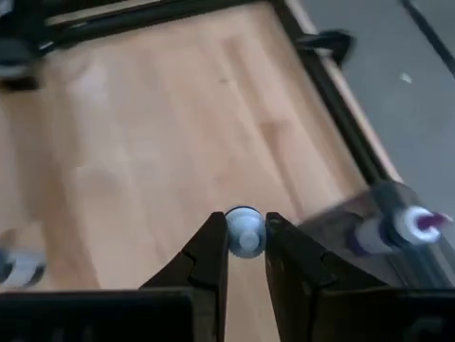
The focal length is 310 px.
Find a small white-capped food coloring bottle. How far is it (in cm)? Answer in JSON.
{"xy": [243, 229], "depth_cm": 9.6}
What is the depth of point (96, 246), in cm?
31.7
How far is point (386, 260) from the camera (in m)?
0.333
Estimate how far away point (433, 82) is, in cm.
147.0
